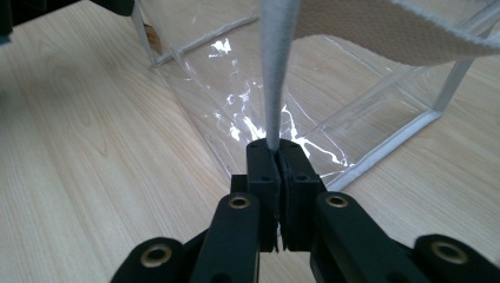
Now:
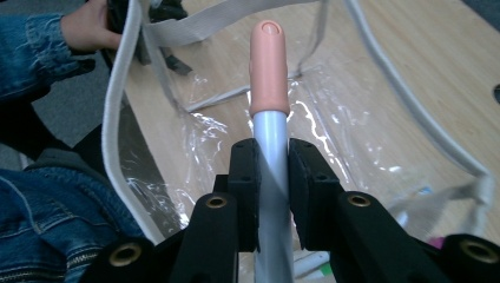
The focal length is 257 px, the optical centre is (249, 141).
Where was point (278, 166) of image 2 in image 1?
moved
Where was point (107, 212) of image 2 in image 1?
out of view
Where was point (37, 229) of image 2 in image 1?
out of view
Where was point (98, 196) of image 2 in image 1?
out of view
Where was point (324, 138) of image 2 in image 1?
hidden
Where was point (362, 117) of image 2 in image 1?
[350, 148]
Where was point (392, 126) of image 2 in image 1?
[402, 153]
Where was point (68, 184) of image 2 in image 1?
out of view
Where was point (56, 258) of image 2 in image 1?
out of view
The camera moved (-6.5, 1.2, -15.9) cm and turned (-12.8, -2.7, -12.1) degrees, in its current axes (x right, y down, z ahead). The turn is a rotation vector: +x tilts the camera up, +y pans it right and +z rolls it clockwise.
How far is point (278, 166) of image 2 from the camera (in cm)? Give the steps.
Same point in image 1: it moved, so can't triangulate
Depth ≈ 9.6 cm
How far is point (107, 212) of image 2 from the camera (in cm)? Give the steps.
Same point in image 1: out of view, so can't triangulate
Depth ≈ 36.0 cm
